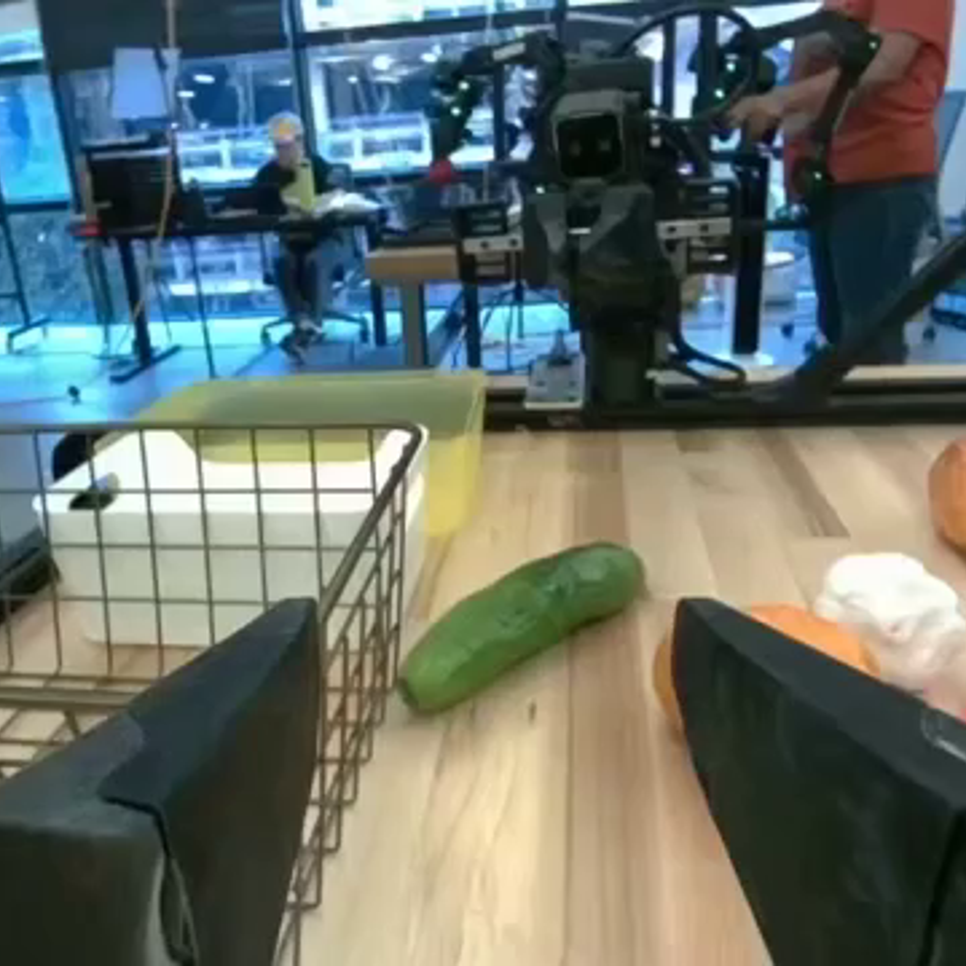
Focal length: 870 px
Estimate from the photo: is the green cucumber more than 0.8 metres from the gripper's fingertips in a straight line? Answer: no
So in this shot, is the garlic right or left of the green cucumber? Answer: right
